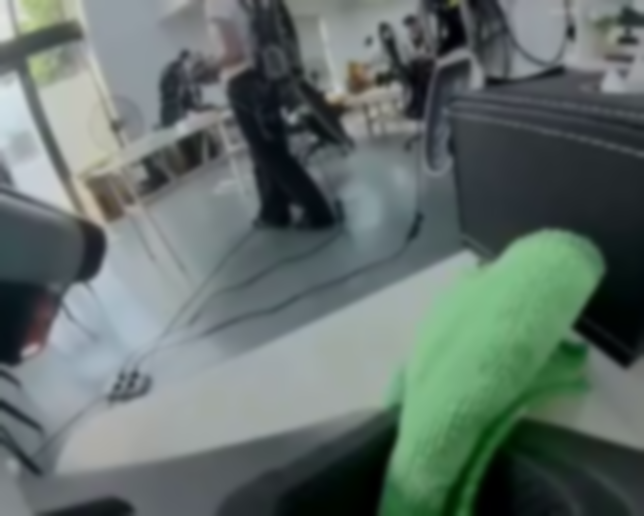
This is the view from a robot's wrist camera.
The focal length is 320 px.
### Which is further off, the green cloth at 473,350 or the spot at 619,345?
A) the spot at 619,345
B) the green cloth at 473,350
A

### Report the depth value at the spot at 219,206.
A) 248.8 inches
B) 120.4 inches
B

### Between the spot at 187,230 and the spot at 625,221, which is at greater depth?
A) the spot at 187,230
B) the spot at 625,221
A

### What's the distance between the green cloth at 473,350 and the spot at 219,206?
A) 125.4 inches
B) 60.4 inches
A

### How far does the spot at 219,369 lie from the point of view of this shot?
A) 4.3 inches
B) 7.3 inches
B

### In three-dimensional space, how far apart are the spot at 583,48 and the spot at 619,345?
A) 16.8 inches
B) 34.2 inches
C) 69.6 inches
C

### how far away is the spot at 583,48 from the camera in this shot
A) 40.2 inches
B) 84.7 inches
A

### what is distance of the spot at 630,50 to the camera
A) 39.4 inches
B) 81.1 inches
A

